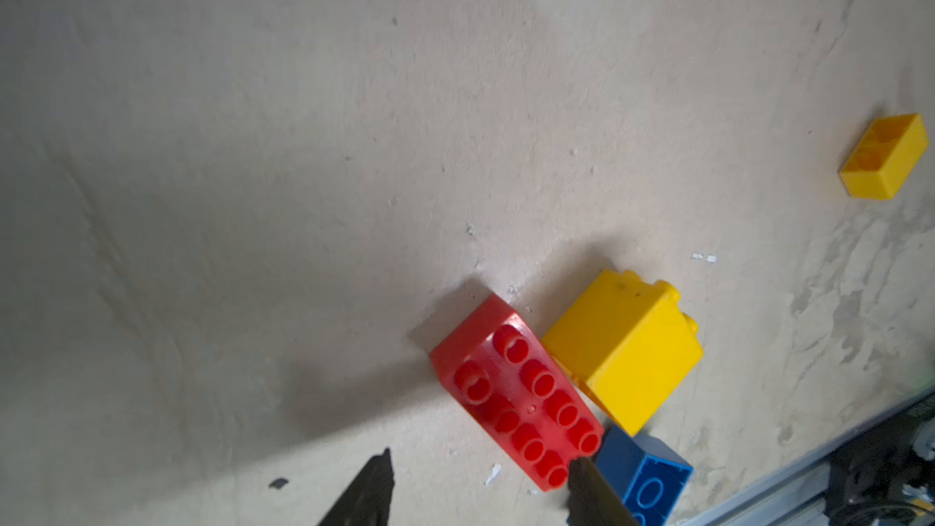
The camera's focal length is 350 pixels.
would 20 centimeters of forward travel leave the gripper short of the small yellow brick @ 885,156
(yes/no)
no
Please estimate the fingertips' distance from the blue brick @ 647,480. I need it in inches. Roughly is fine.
About 3 inches.
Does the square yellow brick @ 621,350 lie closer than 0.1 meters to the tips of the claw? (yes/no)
yes
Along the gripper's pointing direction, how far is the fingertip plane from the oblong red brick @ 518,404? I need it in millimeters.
Approximately 23 millimeters.
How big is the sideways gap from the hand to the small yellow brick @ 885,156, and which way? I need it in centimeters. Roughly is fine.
Looks like 18 centimeters right.
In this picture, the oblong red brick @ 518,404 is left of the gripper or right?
That's right.
